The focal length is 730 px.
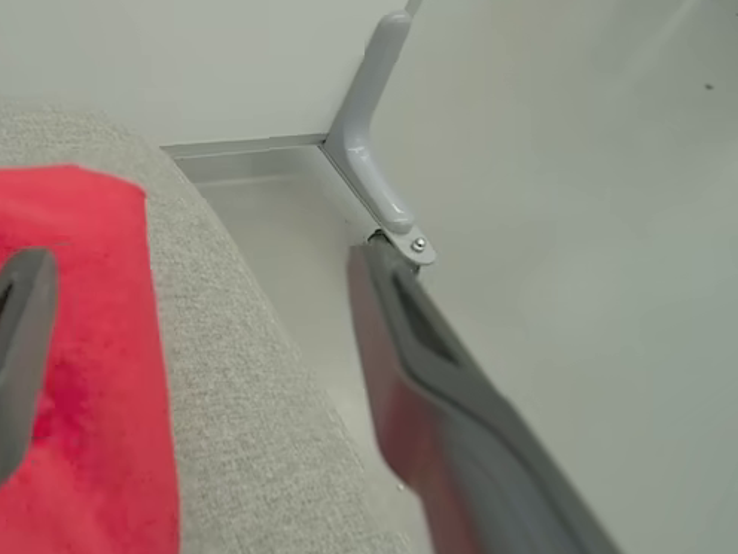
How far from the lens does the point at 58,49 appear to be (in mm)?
573

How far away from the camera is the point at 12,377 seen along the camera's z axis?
0.083m

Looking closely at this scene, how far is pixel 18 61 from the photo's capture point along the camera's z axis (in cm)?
56.0

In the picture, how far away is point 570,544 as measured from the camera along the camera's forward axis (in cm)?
7.3

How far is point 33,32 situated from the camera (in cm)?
54.6

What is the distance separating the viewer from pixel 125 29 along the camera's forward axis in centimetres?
59.9

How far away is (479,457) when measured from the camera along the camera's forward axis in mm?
80

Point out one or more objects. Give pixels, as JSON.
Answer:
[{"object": "floor", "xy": [710, 346]}]

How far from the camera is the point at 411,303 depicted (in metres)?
0.100
